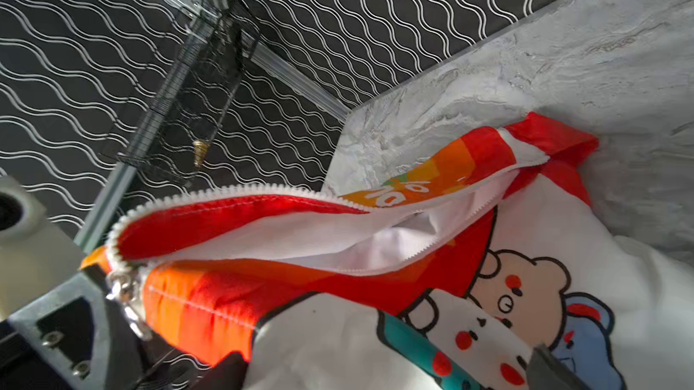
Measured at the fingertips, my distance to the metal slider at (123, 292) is 12 cm.
